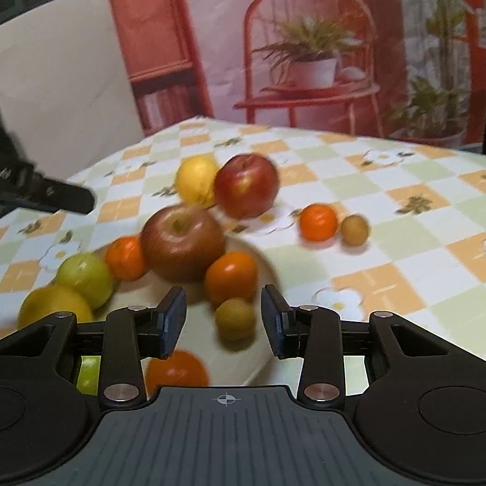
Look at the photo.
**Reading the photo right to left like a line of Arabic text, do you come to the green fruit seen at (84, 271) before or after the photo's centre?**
after

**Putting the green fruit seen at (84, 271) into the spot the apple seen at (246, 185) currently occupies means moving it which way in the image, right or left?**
right

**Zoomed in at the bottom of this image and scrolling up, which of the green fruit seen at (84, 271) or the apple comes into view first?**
the green fruit

